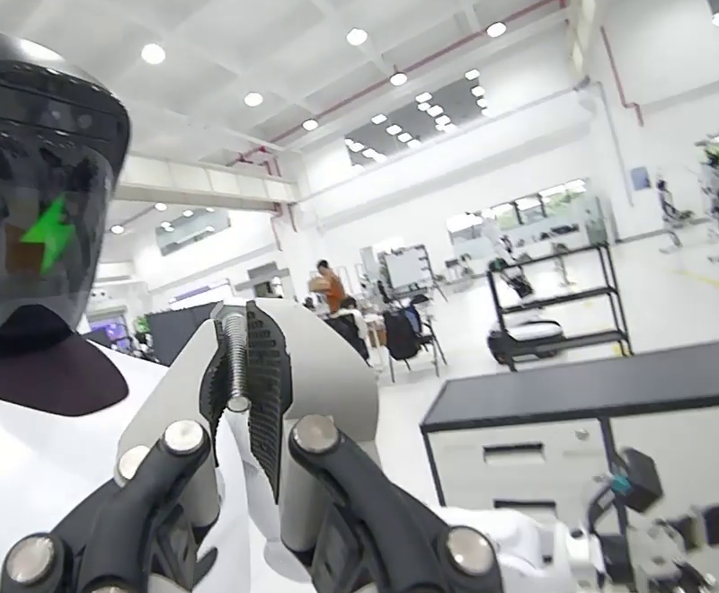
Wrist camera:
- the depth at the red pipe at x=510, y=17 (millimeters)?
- 6661 millimeters
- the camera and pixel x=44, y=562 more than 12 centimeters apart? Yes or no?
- no
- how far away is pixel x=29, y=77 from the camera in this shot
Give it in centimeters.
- 24.1 centimeters
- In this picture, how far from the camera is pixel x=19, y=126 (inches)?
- 9.8 inches
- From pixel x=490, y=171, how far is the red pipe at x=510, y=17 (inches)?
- 82.8 inches
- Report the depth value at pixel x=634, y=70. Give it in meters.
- 6.467 meters
